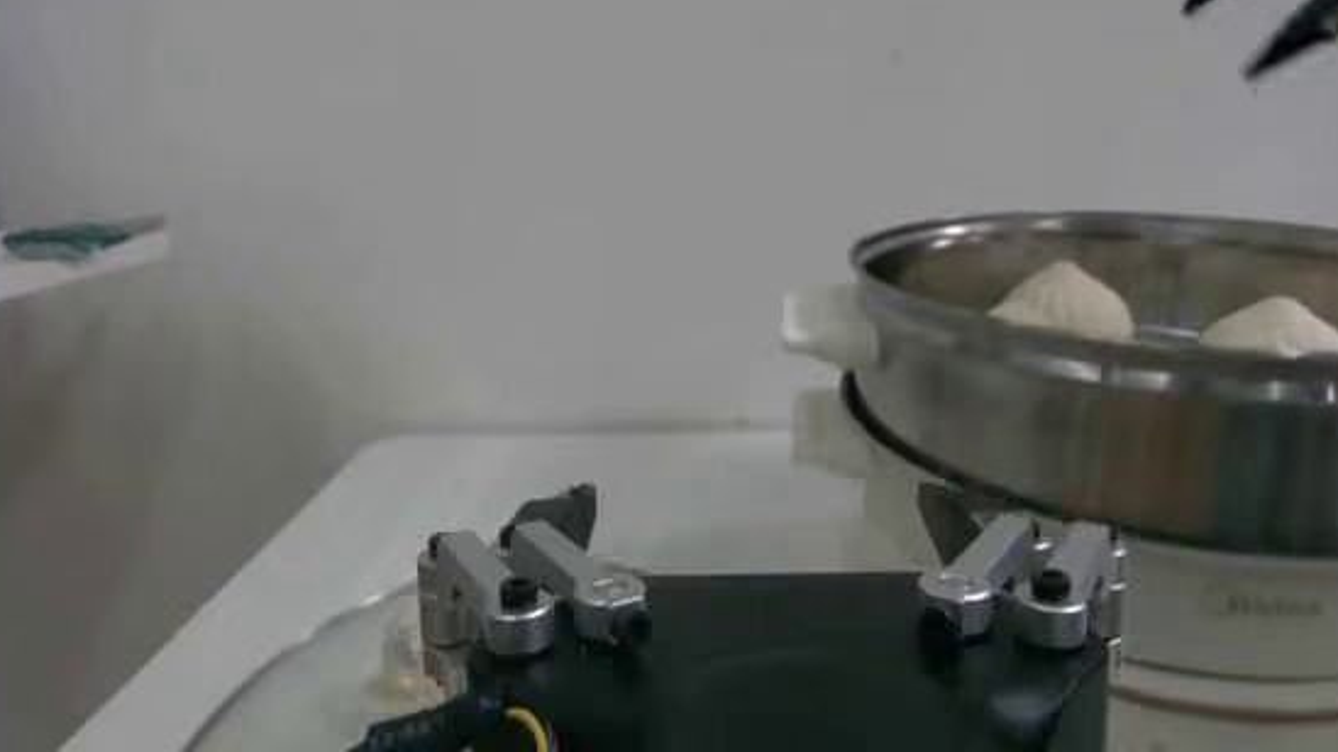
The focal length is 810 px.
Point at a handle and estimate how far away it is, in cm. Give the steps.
Location: (826, 328)
Opposite edges: (782, 328), (875, 328)
Span in the image = 875 - 782 = 93 px
Physical span ≈ 4.5 cm
Depth = focal length · physical span / span in the image = 810 · 4.5 / 93 = 39.2 cm
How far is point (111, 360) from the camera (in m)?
0.726
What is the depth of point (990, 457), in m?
0.317
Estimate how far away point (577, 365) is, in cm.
73.2
